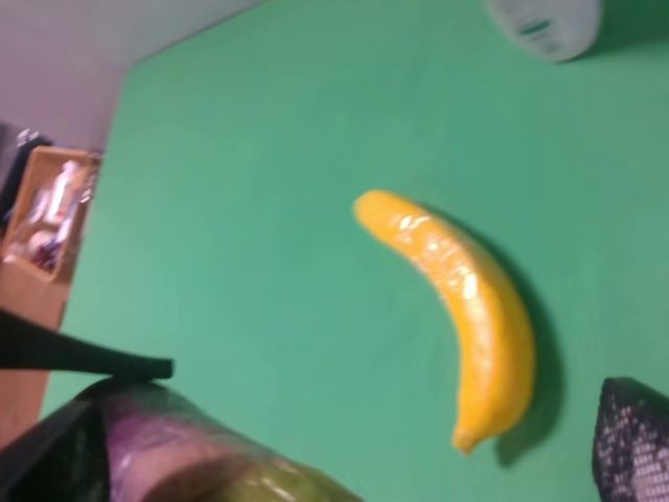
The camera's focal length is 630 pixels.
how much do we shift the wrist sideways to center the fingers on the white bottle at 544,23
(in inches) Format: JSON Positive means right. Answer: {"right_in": 4}
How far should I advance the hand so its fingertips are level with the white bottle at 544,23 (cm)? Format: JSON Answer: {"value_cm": 28}
